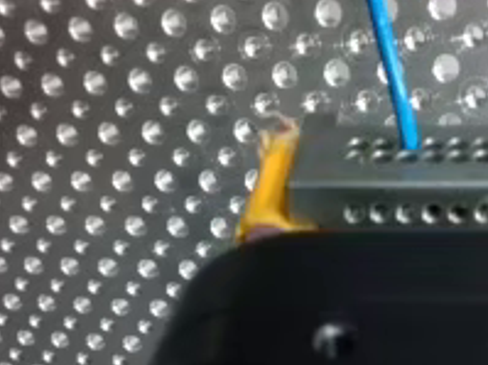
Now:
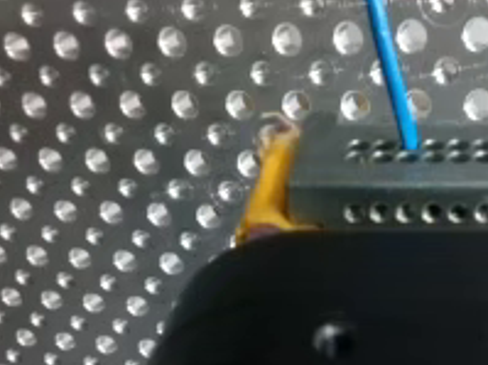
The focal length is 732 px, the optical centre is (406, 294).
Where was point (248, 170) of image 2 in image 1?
hidden
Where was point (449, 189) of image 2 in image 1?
moved
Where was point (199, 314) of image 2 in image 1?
on the gripper
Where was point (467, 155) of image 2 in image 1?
on the gripper
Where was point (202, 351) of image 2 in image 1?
on the gripper
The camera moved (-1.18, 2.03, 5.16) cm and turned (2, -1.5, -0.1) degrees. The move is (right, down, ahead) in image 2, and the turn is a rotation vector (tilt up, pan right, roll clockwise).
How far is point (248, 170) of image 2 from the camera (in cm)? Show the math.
In image 1: hidden, so can't triangulate
Depth by eye ≈ 25.8 cm
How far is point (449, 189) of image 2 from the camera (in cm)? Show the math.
In image 1: it moved, so can't triangulate
Depth by eye ≈ 11.6 cm
